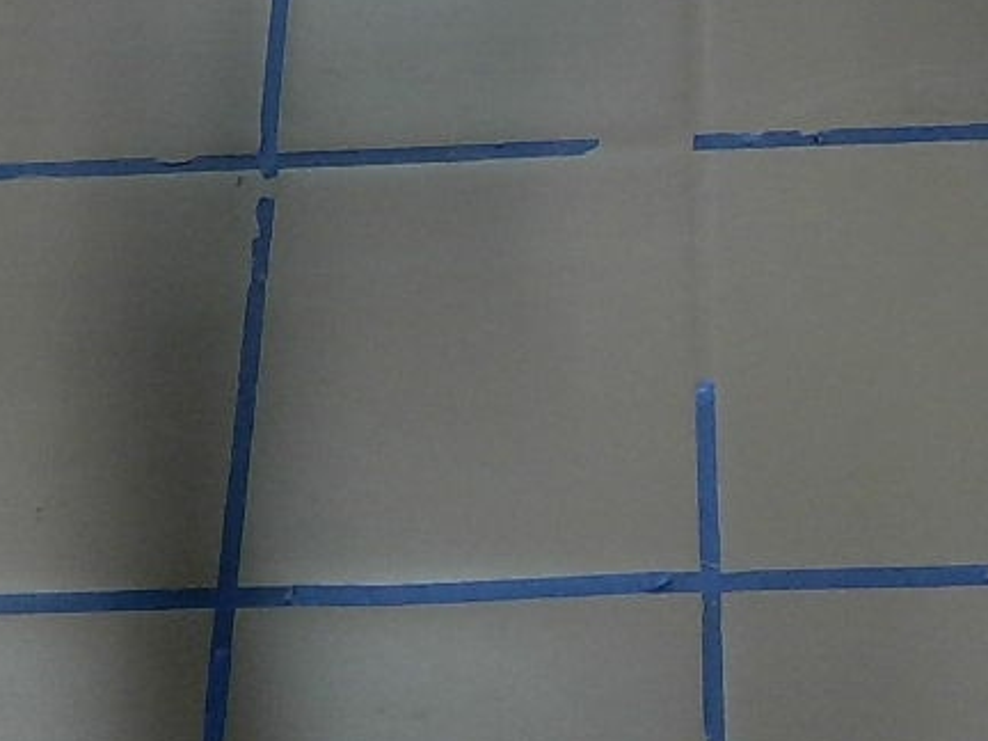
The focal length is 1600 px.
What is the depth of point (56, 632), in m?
0.790
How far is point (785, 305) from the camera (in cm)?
84.0
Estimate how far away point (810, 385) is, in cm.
82.6
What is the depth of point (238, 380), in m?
0.839
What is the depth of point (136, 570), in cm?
80.0
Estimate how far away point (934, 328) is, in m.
0.832
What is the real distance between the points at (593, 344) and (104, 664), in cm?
28.7
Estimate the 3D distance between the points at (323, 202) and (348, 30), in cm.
10.8
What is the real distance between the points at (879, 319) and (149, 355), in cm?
38.8
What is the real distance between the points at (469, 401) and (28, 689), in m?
0.253
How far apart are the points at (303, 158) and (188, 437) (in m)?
0.165
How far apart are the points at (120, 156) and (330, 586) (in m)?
0.277
